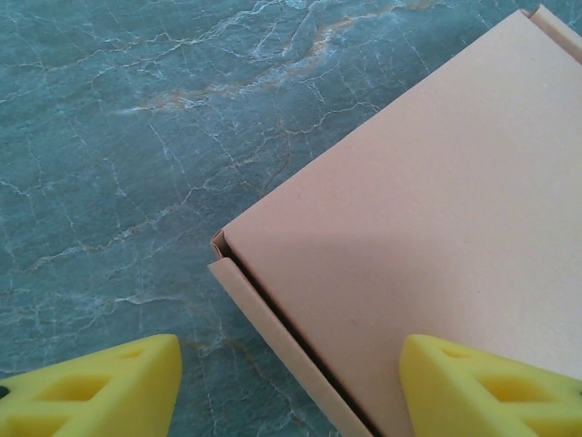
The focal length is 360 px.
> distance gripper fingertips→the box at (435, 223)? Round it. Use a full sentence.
Distance from the claw tips to the box at (435, 223) is estimated at 2 in.
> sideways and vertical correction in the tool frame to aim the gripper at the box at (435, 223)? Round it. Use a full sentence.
To center the box at (435, 223) on the tool axis, the gripper moves 2 in to the right and 1 in up.
